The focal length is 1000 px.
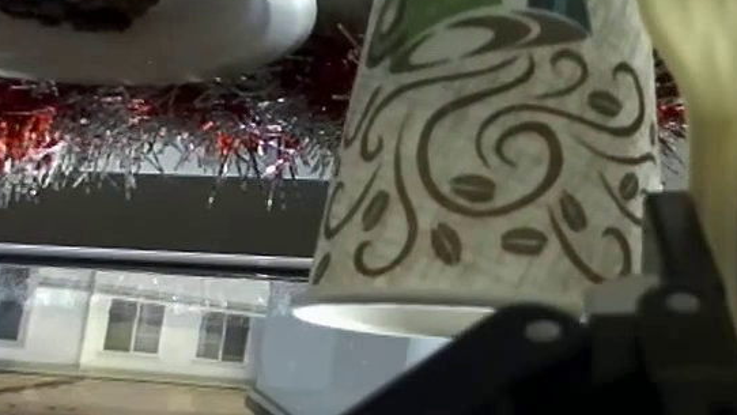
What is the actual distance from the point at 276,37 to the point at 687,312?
232 mm

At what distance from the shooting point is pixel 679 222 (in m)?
0.15

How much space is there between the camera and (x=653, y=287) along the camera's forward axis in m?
0.13

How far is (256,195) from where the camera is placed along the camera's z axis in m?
0.58

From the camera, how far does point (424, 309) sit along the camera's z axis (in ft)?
0.63

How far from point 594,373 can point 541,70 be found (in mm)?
95

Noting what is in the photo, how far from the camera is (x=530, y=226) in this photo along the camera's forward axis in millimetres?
190

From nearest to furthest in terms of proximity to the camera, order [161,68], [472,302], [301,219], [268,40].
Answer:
[472,302]
[268,40]
[161,68]
[301,219]

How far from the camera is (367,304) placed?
0.638 feet

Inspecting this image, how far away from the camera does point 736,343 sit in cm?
11.4

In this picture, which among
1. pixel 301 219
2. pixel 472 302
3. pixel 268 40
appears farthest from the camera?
pixel 301 219

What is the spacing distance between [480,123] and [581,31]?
3.0 cm

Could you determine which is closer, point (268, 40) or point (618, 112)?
point (618, 112)

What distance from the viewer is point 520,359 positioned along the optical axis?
113 millimetres

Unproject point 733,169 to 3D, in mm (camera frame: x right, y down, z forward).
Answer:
(58, -6, 153)

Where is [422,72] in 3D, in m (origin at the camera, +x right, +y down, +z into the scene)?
(0.011, -0.028, 0.207)

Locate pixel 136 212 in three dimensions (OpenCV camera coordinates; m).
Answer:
(-0.128, 0.002, 0.599)

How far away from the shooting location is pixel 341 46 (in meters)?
0.35

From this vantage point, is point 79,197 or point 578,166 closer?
point 578,166

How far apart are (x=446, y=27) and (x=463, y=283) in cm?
5.5

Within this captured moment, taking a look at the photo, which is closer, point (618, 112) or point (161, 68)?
point (618, 112)

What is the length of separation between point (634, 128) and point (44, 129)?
0.28 meters
